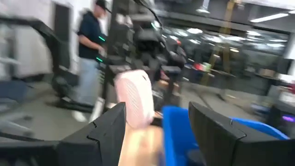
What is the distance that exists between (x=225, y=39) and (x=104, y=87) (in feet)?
17.175

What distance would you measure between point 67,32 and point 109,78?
329.6 centimetres

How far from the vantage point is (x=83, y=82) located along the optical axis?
257.4 centimetres

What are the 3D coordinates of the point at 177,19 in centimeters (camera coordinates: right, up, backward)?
(103.9, 211.0, -507.1)

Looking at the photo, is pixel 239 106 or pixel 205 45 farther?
pixel 205 45

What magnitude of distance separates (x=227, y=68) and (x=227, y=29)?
1.292m

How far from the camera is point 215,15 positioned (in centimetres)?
487.0

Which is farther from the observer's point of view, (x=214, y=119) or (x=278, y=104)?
(x=278, y=104)

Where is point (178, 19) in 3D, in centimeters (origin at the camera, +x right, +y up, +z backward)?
(108.3, 212.1, -505.9)

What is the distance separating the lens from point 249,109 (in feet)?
13.196

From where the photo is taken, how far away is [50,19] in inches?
124.44

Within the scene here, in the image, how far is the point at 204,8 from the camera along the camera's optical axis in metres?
4.833

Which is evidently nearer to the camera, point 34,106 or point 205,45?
point 34,106

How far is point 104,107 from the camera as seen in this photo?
0.849 meters

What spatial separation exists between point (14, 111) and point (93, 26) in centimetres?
184.0

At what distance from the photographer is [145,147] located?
0.662m

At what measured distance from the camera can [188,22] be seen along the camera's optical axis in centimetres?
503.2

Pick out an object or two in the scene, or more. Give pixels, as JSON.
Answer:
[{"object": "person", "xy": [92, 55]}]
